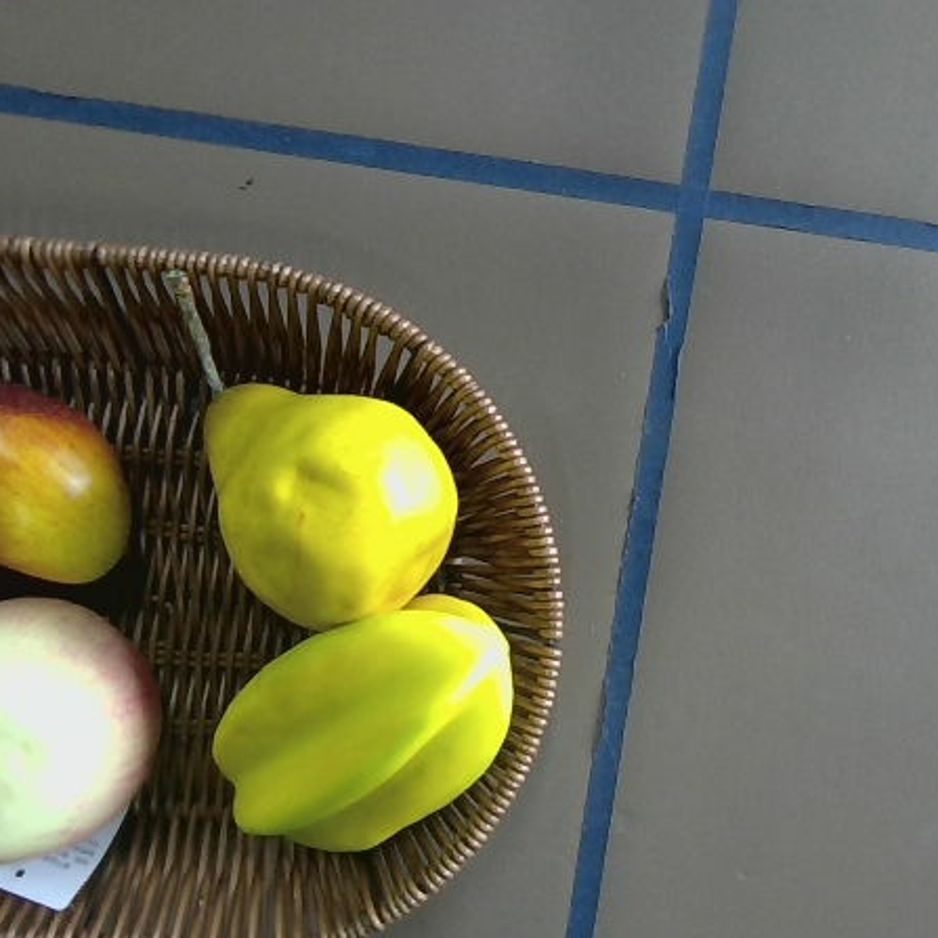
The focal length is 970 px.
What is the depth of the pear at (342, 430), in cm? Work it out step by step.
True span ≈ 6.4 cm
Endpoints: (209, 459), (415, 415)
Span in the image = sqrt((415 - 209)^2 + (459 - 415)^2) = 211 px
Distance = focal length * true span / span in the image = 970 * 6.4 / 211 = 29.4 cm
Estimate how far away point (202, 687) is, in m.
0.345
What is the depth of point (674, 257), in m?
0.350
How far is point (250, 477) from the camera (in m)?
0.272
